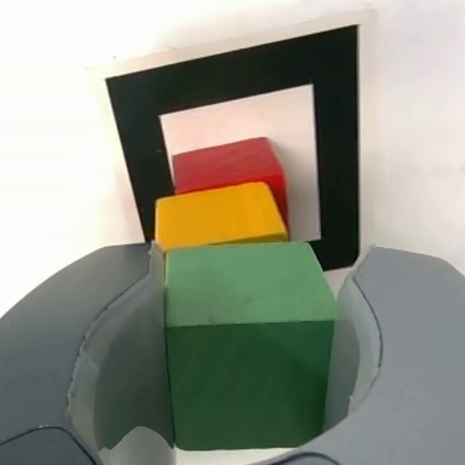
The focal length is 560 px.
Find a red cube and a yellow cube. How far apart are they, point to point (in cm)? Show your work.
Red cube: at (250, 160), depth: about 21.3 cm
Yellow cube: at (237, 213), depth: about 18.4 cm
Offset in the image plane: about 2.6 cm
Depth offset = 21.3 - 18.4 = 2.9 cm
Total distance = sqrt(offset in the image plane^2 + depth offset^2) = sqrt(2.6^2 + 2.9^2) = 3.9 cm
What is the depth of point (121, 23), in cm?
20.6
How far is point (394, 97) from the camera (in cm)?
22.1
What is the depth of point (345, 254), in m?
0.26
